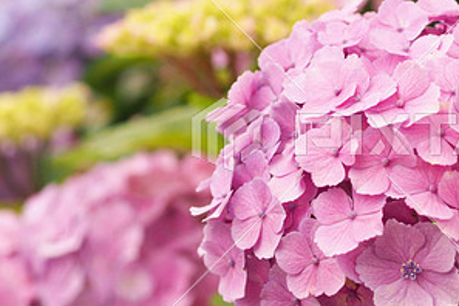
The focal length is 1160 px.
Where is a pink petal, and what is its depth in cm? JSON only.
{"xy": [404, 303], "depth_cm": 44.5}
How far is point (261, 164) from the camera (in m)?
0.461
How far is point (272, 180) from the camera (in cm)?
45.5
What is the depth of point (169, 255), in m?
0.707
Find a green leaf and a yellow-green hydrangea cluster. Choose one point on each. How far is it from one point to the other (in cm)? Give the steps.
Green leaf: pixel (132, 139), depth ~ 70.2 cm
Yellow-green hydrangea cluster: pixel (214, 19), depth ~ 64.0 cm
Difference across the image ~ 8.7 cm
Depth difference = 70.2 - 64.0 = 6.2 cm
Straight-line distance = sqrt(difference across the image**2 + depth difference**2) = sqrt(8.7**2 + 6.2**2) = 10.7 cm
